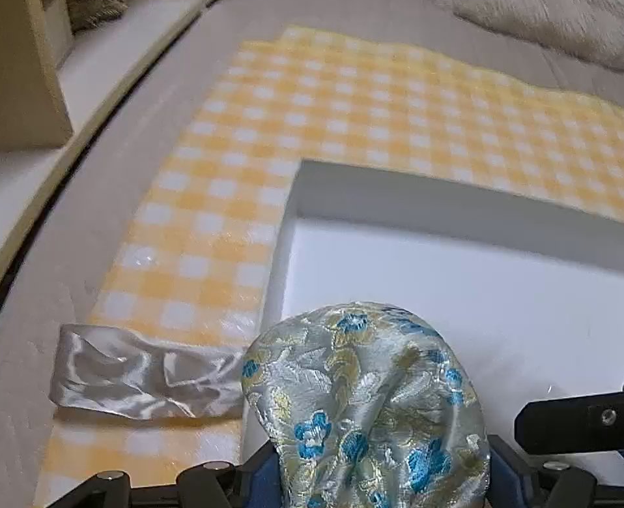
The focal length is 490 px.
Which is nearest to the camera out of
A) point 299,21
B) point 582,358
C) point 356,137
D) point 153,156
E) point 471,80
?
point 582,358

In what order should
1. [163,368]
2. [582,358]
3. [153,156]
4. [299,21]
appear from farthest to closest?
1. [299,21]
2. [153,156]
3. [582,358]
4. [163,368]

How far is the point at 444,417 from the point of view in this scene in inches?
4.98

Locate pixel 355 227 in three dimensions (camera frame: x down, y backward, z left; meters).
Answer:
(-0.019, -0.347, -0.031)

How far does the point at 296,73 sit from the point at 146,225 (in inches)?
10.58

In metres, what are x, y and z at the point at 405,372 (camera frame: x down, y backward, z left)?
(0.034, -0.135, -0.027)

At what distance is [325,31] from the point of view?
1.968 feet

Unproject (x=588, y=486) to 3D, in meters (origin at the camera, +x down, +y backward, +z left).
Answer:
(0.045, -0.077, -0.054)

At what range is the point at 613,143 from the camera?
0.501m

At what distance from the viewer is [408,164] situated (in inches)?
16.41

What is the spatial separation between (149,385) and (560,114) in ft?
1.792

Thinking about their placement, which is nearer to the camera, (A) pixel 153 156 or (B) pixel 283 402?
(B) pixel 283 402

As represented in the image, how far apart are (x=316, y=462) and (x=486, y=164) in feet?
1.255

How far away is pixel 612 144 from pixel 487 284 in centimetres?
33.6

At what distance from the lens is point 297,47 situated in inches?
21.79

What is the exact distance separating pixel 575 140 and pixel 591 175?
0.066 meters

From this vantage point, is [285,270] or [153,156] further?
[153,156]

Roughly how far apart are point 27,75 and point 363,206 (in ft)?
0.928

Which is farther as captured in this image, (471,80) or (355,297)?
(471,80)

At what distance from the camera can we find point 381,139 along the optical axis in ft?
1.440

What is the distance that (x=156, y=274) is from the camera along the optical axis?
30.0cm

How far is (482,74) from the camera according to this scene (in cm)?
57.8

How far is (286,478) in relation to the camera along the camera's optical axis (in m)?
0.123
